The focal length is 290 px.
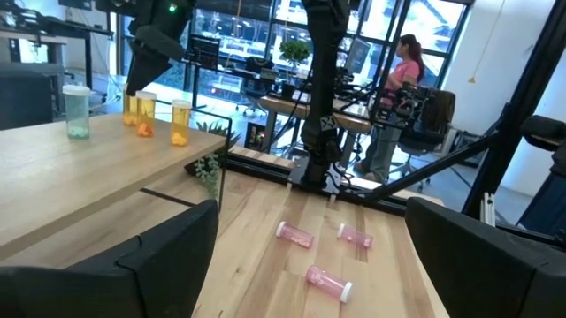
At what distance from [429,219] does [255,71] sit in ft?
13.980

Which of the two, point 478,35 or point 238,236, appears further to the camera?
point 478,35

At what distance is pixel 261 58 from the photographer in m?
4.089

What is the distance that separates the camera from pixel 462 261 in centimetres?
7.7

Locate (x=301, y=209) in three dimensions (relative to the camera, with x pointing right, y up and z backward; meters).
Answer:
(0.032, -0.102, -0.606)

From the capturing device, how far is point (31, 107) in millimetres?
2693

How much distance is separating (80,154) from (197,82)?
174.31 inches

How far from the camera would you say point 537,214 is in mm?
2742

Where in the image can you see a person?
[409,71]

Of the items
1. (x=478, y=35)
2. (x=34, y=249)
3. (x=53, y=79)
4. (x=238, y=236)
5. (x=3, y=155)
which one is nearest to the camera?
(x=3, y=155)

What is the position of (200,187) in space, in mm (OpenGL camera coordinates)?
(-181, -55, -604)

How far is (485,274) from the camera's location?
0.070m

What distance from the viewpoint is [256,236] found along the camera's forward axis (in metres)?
0.487

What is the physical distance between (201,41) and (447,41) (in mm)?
3413

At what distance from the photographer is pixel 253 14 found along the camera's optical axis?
4.117 metres

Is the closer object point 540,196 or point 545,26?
point 545,26

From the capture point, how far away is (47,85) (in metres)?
2.813

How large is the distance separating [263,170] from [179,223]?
64.6cm
